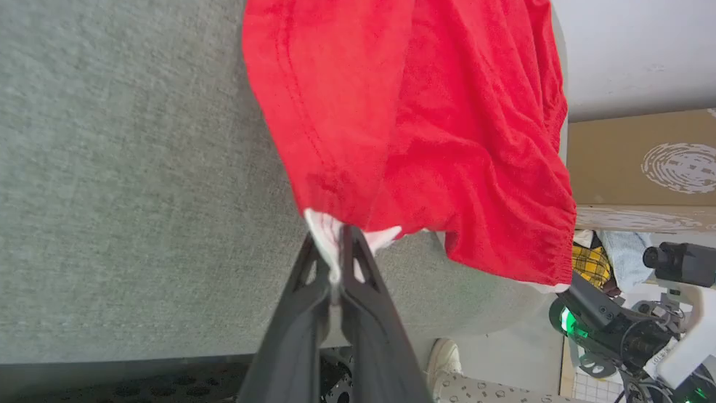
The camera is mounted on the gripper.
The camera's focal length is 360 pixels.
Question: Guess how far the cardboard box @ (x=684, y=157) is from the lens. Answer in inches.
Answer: I'd say 34.7 inches.

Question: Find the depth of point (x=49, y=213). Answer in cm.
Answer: Approximately 10.7 centimetres.

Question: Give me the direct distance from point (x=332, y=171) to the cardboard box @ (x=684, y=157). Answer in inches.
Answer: The distance is about 44.2 inches.

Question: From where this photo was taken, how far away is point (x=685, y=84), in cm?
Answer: I'd say 85.9 centimetres.

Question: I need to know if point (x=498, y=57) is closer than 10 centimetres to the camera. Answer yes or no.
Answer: no

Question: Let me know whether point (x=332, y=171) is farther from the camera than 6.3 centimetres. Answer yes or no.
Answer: yes

